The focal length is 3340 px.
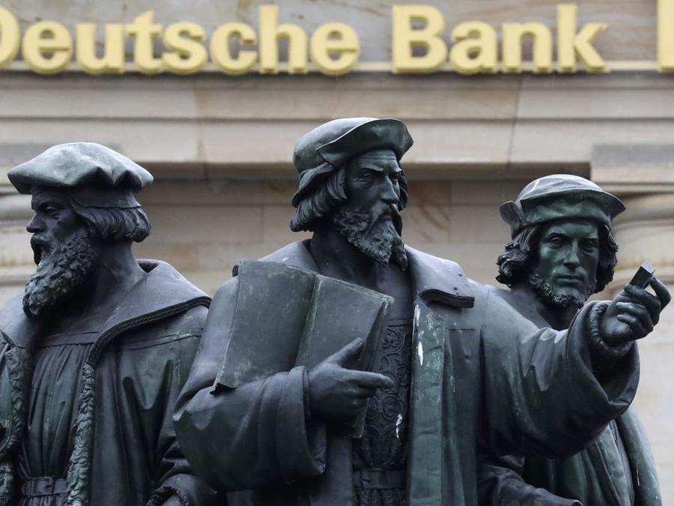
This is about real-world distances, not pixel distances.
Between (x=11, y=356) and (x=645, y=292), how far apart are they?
2.78m

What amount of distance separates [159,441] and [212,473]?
80cm

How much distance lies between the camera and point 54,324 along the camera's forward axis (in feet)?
43.5

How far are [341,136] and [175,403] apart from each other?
1.19m

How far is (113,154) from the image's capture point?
13343 mm

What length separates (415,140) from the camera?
30032 millimetres

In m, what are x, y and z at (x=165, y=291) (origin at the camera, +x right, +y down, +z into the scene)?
(-0.68, 0.15, 13.21)

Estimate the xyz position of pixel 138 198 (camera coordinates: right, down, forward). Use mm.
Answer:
(-1814, -499, 30452)

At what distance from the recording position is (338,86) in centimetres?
3009

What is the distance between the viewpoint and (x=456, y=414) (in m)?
12.4

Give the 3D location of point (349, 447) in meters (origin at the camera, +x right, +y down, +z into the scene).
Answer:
(0.05, 0.71, 12.18)

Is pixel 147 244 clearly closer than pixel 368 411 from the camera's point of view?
No

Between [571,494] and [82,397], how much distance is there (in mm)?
1918

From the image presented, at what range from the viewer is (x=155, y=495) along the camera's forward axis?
41.6 ft

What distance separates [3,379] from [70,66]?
56.9 ft

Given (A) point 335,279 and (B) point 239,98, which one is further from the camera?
(B) point 239,98

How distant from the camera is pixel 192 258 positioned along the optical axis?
3114 centimetres

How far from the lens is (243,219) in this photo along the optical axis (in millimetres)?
31203

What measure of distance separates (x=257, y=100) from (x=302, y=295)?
702 inches

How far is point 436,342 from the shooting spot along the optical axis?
12375 millimetres
